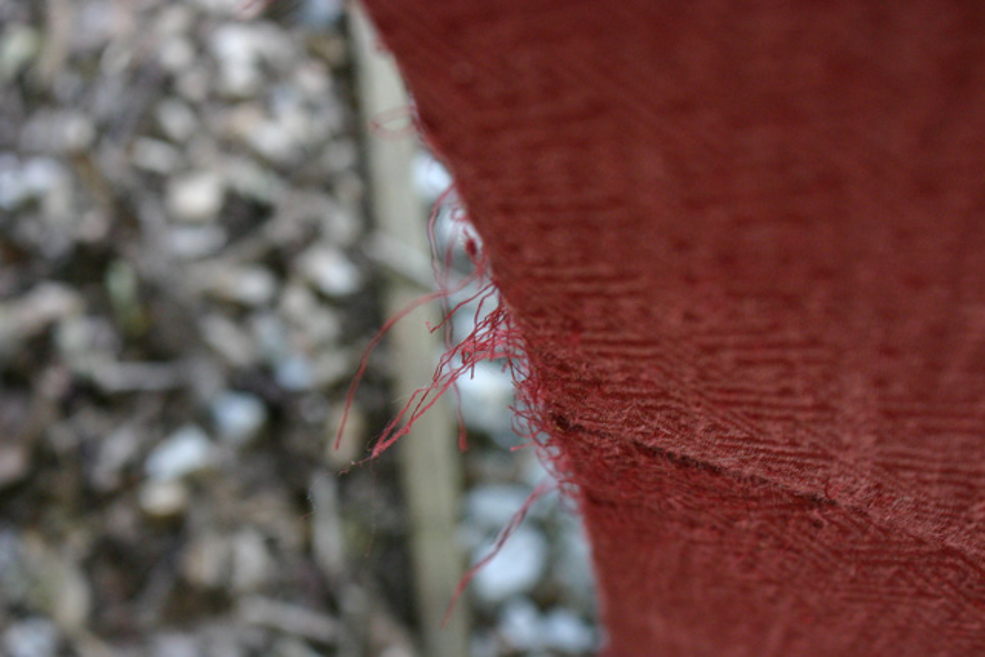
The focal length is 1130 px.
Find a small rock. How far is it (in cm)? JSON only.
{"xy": [513, 566], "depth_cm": 45.2}
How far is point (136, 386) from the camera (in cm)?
43.0
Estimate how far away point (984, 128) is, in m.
0.183
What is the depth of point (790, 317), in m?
0.195
